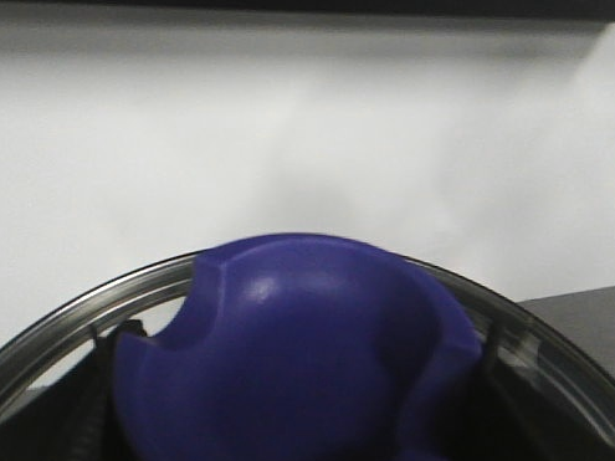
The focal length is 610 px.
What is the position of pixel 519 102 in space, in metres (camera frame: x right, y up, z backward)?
(0.175, 0.106, -0.506)

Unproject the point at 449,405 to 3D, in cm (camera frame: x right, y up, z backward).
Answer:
(2.2, -2.7, -9.6)

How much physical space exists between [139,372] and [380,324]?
4.4 centimetres

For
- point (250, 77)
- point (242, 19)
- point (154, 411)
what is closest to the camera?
point (154, 411)

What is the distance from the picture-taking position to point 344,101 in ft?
1.45

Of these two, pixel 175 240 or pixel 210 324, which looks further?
pixel 175 240

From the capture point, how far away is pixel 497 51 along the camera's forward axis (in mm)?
470

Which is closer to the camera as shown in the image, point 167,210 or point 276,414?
point 276,414

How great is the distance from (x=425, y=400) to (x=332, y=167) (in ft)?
1.25

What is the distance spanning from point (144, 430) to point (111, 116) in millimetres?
330

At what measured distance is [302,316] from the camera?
0.12 meters

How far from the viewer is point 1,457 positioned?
68 millimetres

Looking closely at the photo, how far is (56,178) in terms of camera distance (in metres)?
0.39

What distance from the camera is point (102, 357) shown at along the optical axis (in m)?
0.09

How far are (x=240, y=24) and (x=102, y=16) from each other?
8.4 centimetres

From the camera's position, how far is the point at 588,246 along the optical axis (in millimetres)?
648

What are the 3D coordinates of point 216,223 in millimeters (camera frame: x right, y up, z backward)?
(-68, 6, -461)

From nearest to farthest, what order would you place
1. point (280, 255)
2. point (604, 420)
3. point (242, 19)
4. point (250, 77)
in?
point (280, 255) → point (604, 420) → point (242, 19) → point (250, 77)

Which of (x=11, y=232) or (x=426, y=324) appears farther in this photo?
(x=11, y=232)

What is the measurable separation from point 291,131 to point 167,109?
0.301 ft

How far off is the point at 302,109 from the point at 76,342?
0.975 ft

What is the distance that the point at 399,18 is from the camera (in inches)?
16.62

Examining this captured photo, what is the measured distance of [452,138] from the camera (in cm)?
50.1
